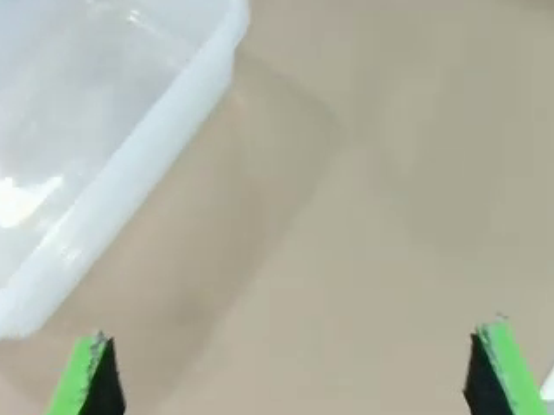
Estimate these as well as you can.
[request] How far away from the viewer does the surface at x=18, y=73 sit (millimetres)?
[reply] The camera is 530 millimeters from the surface at x=18, y=73.
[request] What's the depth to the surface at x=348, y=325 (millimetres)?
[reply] Maybe 470 millimeters.
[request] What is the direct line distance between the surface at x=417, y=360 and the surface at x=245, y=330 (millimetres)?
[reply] About 132 millimeters apart.
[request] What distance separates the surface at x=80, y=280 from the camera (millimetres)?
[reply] 483 millimeters, roughly.
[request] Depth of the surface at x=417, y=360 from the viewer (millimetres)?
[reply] It's roughly 459 millimeters from the lens.
